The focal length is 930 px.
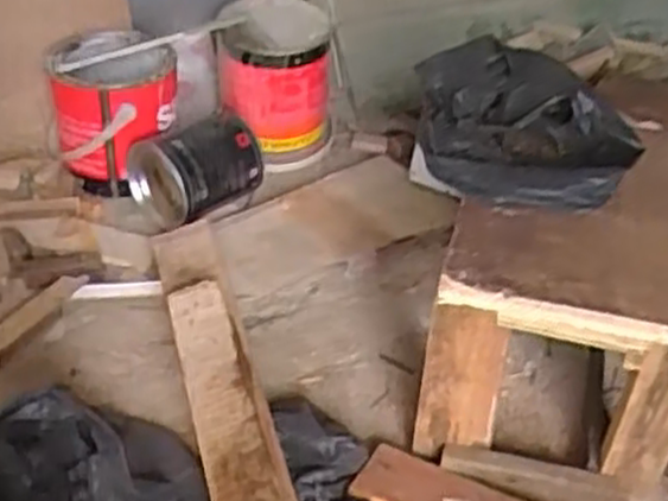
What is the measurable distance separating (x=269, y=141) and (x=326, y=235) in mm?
216

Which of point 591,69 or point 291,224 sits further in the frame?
point 591,69

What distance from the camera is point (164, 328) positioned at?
3.259 ft

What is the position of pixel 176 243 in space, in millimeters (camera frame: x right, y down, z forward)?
(-169, -7, 1015)

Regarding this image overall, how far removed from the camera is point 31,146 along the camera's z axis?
1.210 m

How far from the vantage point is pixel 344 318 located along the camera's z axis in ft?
3.391

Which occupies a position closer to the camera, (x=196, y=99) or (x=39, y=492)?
(x=39, y=492)

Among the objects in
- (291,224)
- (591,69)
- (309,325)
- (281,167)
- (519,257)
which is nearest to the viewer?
(519,257)

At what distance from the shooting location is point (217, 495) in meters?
0.740

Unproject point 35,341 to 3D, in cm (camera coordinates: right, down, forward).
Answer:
(-30.0, 9.1, 95.7)

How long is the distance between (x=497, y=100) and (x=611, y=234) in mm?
175

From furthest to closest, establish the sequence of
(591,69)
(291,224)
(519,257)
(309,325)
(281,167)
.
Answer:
(591,69), (281,167), (291,224), (309,325), (519,257)

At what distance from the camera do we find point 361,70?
1.409 meters

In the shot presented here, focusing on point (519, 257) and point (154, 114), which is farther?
point (154, 114)

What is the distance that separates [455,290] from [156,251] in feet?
1.309

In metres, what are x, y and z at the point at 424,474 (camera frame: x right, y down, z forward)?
(0.081, 0.200, 0.834)

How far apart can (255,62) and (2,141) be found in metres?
0.341

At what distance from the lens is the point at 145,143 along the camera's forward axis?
110.4 cm

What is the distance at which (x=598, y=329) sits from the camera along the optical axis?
737 mm

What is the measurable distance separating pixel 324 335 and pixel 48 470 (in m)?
0.314

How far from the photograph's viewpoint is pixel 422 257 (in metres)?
1.098

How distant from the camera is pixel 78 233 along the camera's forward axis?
1.101 metres

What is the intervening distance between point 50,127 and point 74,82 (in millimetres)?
86
